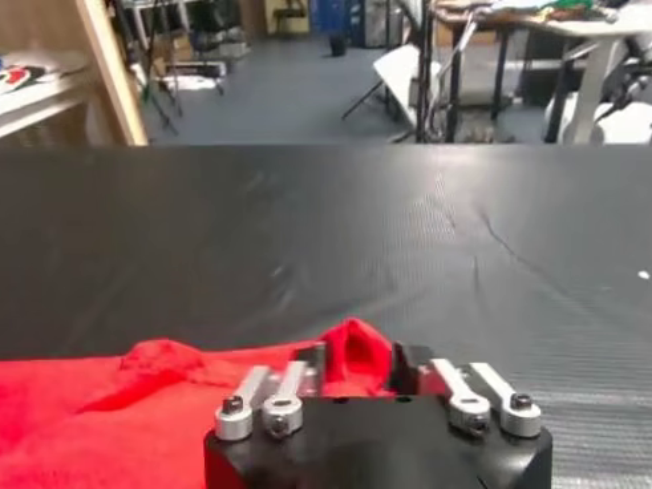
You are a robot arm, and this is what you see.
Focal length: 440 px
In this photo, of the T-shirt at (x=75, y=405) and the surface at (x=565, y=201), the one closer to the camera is the T-shirt at (x=75, y=405).
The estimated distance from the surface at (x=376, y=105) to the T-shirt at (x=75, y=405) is 3.480 meters.
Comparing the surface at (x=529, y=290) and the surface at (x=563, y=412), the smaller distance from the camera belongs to the surface at (x=563, y=412).
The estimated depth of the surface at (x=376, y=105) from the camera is 3.449 meters.
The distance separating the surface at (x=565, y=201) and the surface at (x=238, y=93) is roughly 3.980 meters.
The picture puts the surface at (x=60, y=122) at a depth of 1.119 meters.
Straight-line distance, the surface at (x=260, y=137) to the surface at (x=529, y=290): 2.899 meters.
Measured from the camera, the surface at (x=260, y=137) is 3.014 meters away.
